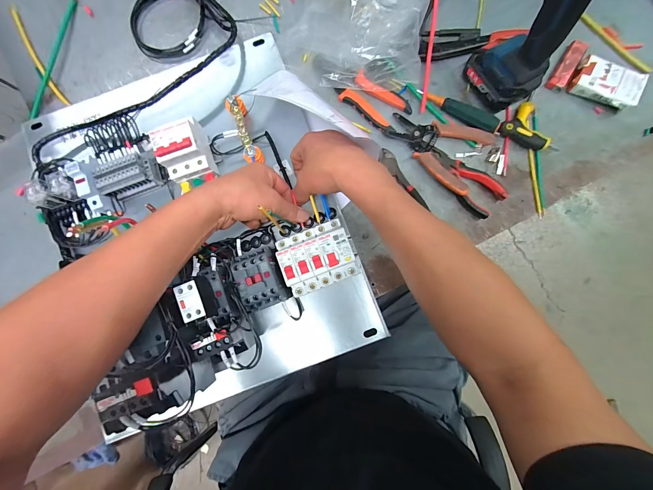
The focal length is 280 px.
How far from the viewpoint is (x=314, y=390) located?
0.452 m

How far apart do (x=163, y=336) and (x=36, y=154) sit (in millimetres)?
372

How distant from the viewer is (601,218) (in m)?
1.017

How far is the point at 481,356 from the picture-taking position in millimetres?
259

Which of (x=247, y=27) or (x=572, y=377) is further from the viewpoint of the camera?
(x=247, y=27)

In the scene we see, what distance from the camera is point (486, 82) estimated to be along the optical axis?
40.3 cm

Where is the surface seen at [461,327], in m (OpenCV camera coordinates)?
(0.125, 0.076, 0.259)

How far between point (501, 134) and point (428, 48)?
0.562 feet

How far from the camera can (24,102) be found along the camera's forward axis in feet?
1.499

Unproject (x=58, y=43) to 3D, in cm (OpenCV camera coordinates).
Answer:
(-44.2, -33.2, 46.2)

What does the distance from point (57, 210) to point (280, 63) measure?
390 mm

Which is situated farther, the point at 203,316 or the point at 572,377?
the point at 203,316

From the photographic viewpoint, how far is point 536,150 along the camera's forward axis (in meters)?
0.416

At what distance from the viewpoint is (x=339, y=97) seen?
434mm

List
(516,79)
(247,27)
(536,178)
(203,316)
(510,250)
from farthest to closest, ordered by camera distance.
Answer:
(510,250) > (247,27) > (536,178) > (516,79) > (203,316)

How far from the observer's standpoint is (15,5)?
18.45 inches

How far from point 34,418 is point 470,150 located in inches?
21.17

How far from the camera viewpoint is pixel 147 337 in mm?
297

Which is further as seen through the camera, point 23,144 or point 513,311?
point 23,144

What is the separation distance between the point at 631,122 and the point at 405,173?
344mm

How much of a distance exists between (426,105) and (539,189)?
0.208 metres

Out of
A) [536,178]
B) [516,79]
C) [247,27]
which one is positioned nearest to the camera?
[516,79]

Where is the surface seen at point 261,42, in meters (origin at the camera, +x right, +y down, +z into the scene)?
(-0.103, -0.325, 0.448)
